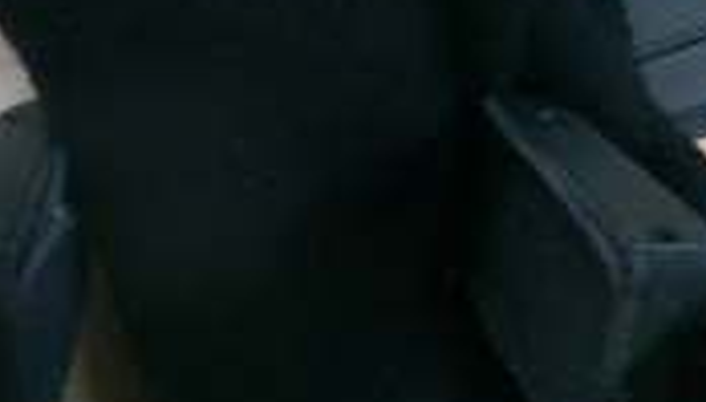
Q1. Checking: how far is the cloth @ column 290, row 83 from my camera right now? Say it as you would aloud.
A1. Eight centimetres.

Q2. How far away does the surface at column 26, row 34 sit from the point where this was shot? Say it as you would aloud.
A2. Seven centimetres.

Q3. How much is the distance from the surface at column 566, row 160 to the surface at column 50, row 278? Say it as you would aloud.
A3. Five centimetres.

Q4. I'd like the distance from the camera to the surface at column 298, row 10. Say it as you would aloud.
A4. Eight centimetres.

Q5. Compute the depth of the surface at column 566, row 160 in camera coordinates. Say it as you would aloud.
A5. Nine centimetres.

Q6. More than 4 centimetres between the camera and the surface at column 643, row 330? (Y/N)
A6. Y.

